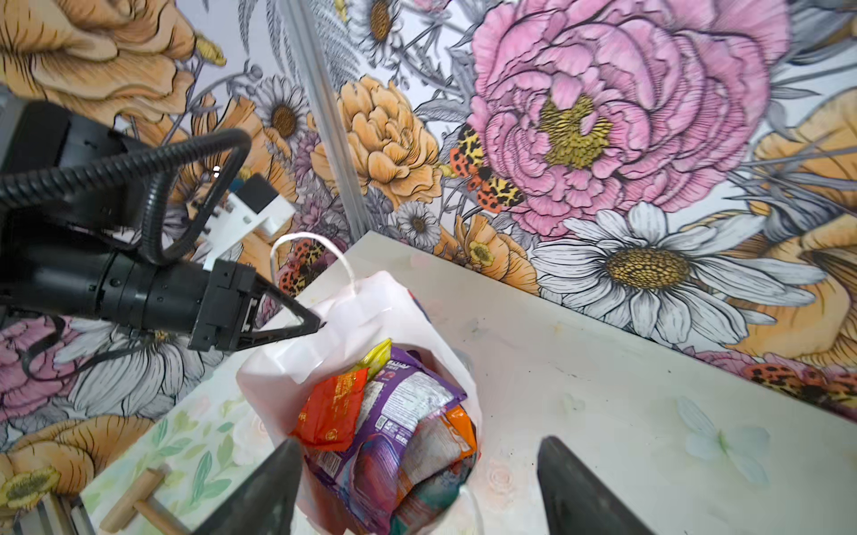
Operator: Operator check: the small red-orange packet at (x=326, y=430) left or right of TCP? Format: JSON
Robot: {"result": "left"}
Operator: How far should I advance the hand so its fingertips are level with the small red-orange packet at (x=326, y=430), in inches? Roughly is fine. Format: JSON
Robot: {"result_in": 6}
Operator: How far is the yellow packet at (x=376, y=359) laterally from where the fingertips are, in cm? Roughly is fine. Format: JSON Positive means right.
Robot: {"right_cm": -5}
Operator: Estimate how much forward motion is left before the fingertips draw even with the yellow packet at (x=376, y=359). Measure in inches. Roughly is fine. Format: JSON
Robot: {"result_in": 10}
